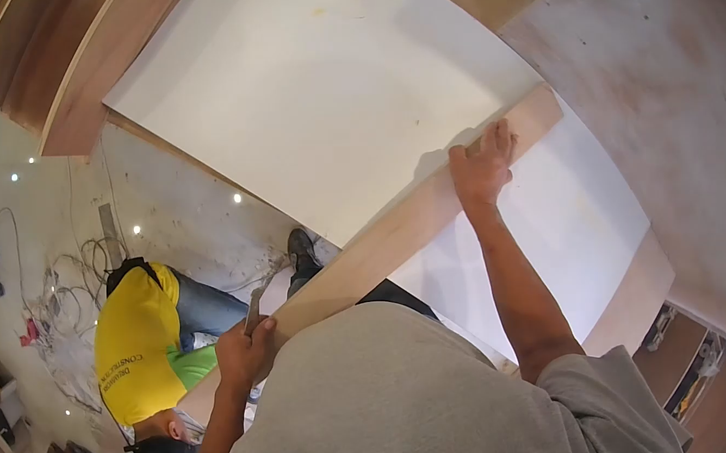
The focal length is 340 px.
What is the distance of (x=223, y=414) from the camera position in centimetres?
40.0

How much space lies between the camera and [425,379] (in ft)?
0.860

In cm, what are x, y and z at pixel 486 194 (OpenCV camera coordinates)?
(17.8, -5.0, 45.8)

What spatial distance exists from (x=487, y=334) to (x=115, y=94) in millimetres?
833

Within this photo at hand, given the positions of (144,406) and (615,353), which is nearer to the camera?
(615,353)

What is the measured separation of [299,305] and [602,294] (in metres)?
0.698

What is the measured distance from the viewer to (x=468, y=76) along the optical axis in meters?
0.536

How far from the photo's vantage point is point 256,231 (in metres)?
1.286

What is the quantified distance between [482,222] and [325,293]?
0.266 meters

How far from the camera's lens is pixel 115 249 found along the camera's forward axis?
1200 millimetres

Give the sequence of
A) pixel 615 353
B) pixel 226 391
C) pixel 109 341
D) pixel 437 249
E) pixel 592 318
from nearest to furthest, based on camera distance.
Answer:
pixel 615 353 → pixel 226 391 → pixel 437 249 → pixel 592 318 → pixel 109 341

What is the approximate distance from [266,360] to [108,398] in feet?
2.293

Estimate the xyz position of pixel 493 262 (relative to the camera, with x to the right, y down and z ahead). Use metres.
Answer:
(0.183, 0.045, 0.439)

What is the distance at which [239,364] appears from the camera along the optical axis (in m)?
0.435

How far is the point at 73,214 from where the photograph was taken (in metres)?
1.133

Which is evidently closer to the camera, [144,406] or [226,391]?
[226,391]

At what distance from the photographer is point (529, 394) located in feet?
0.710

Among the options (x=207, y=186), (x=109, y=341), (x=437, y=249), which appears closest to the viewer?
(x=437, y=249)

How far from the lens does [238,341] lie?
0.460 metres

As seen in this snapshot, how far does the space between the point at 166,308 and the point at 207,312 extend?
6.95 inches

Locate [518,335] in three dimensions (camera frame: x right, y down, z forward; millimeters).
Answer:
(209, 138, 392)

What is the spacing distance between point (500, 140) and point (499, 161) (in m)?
0.042

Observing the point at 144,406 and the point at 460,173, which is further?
the point at 144,406
